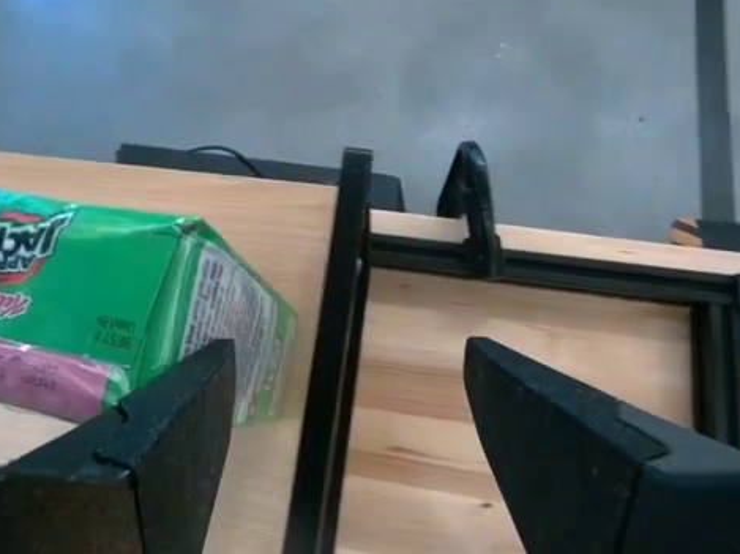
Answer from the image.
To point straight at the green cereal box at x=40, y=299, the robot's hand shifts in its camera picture up.
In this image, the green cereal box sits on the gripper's left.
